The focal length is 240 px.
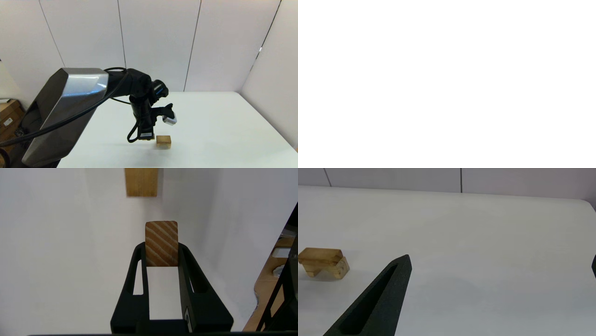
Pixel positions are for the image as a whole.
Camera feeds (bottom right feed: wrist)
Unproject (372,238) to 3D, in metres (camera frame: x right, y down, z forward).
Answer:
(-0.152, -0.027, 0.520)

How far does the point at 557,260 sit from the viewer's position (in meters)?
0.415

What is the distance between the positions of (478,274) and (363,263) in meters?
0.210

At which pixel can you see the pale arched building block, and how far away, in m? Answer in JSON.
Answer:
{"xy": [328, 270], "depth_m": 0.408}

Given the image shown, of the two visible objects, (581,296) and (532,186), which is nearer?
(581,296)

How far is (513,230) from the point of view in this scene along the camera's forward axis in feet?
1.685

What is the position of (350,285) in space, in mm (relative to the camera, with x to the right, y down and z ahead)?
(-154, 55, 401)

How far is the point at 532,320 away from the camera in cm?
30.8

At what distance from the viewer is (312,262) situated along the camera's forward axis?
40.2 centimetres

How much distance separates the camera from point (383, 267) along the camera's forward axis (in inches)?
17.07

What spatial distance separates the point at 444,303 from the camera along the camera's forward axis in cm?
35.0

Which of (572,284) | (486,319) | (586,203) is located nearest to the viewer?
(486,319)

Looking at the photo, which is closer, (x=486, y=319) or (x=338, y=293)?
(x=486, y=319)

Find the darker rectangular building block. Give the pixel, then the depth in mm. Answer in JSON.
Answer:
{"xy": [321, 254], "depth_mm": 402}

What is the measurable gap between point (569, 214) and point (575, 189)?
0.109 meters

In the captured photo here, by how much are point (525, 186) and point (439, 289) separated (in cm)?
43.1

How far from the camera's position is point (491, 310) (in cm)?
33.1

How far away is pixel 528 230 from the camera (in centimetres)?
51.0

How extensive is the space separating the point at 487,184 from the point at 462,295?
41.0 centimetres
